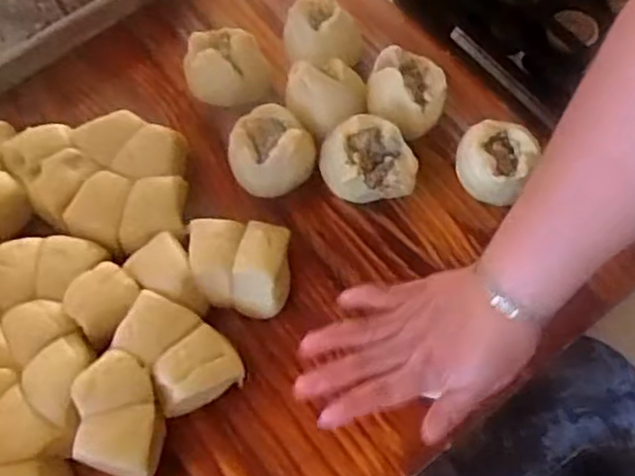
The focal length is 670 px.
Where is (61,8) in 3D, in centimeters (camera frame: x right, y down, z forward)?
(-26.0, -24.0, 74.1)

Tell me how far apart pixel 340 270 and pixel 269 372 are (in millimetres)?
104

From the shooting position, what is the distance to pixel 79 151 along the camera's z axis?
24.28 inches

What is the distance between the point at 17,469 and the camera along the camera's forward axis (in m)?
0.502

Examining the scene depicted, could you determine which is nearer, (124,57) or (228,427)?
(228,427)

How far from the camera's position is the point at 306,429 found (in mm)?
523

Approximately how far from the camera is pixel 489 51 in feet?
4.486

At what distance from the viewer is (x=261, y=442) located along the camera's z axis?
523mm

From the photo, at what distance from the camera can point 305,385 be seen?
1.545 ft

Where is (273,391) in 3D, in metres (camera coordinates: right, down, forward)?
(-0.032, 0.122, 0.541)

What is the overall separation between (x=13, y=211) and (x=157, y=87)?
0.182m

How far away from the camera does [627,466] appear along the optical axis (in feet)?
1.703

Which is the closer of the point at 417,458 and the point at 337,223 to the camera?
the point at 417,458

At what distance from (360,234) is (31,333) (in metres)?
0.266

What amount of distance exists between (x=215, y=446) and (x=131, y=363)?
90 millimetres

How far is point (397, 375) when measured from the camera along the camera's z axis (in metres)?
0.467

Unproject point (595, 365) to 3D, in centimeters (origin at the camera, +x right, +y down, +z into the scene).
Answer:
(24.9, 11.4, 56.6)

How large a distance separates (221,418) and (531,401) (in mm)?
262

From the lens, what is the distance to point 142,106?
71.0cm

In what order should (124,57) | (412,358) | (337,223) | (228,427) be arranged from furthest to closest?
(124,57) → (337,223) → (228,427) → (412,358)

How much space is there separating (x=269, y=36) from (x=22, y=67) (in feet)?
0.784

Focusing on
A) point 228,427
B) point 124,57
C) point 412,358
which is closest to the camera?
point 412,358
